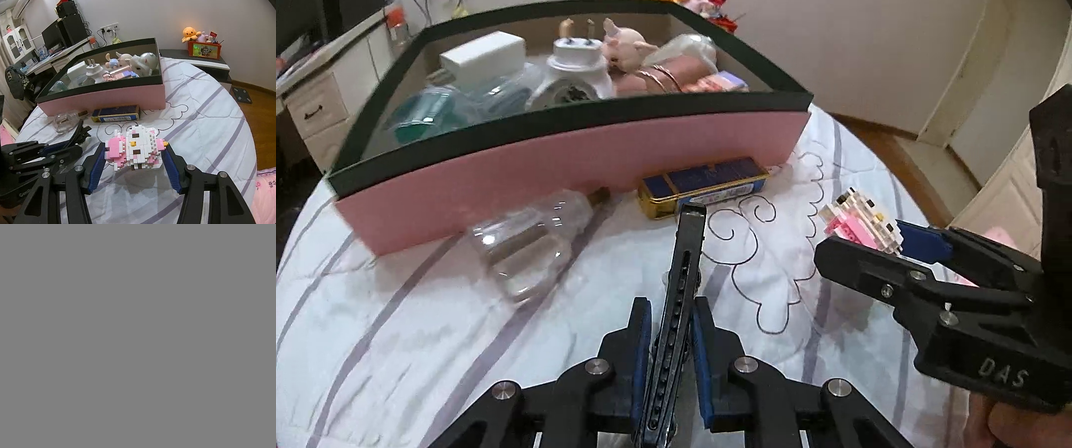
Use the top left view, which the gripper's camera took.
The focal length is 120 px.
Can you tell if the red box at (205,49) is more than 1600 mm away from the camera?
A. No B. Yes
A

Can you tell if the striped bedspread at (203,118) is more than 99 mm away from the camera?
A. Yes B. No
A

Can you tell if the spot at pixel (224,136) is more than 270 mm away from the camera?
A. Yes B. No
B

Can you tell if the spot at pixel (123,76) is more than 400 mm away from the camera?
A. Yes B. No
B

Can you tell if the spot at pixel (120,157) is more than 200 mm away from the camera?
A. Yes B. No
B

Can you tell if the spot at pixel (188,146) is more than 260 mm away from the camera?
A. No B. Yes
A

